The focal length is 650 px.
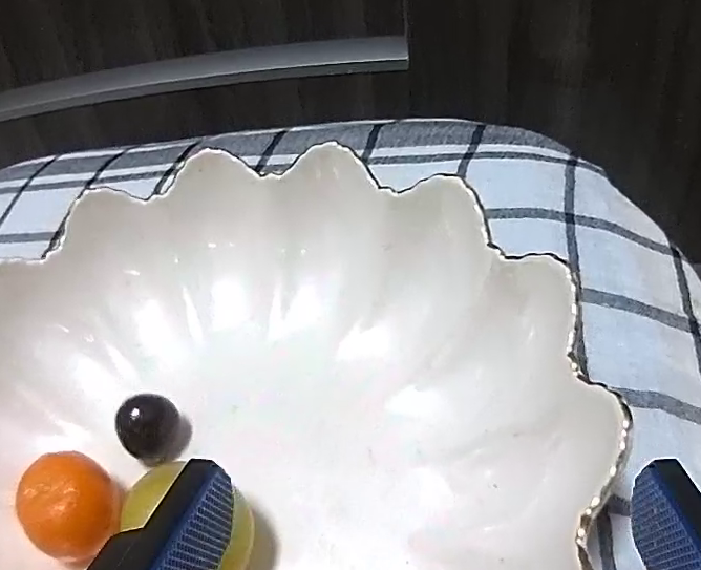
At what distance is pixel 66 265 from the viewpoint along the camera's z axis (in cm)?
29.4

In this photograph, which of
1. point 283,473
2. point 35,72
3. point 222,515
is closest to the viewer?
point 222,515

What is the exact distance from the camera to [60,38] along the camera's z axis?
619 mm

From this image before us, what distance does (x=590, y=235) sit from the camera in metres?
0.317

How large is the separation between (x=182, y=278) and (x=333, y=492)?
0.128m

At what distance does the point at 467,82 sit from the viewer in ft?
2.072

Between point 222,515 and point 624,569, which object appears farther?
point 624,569

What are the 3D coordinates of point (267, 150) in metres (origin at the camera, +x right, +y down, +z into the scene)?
(-0.054, -0.084, 0.401)

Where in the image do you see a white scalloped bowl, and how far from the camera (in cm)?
(381, 238), 28.0 cm

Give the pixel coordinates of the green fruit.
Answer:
(236, 536)

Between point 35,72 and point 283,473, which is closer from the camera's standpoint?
point 283,473

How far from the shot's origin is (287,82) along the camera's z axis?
64.5 centimetres

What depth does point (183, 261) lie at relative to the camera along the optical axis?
1.008ft

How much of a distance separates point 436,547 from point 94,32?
614 millimetres

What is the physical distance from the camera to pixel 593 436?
0.602 ft

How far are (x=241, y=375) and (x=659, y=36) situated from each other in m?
0.530

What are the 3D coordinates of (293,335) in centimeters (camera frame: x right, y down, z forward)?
(-2.7, 2.3, 29.9)

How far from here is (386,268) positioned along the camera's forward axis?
0.280 meters

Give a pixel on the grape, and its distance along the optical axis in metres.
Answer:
(145, 426), 0.252 metres

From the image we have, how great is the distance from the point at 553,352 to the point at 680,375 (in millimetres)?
87
